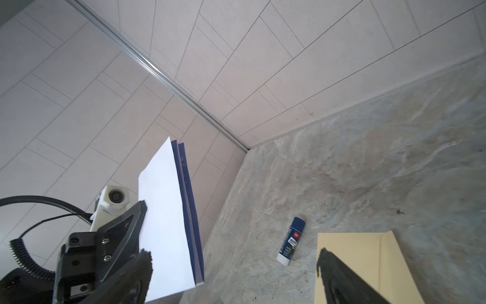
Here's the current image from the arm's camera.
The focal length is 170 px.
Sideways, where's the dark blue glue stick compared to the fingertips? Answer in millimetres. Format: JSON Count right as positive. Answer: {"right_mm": 139}
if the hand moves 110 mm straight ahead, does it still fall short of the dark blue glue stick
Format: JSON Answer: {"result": true}
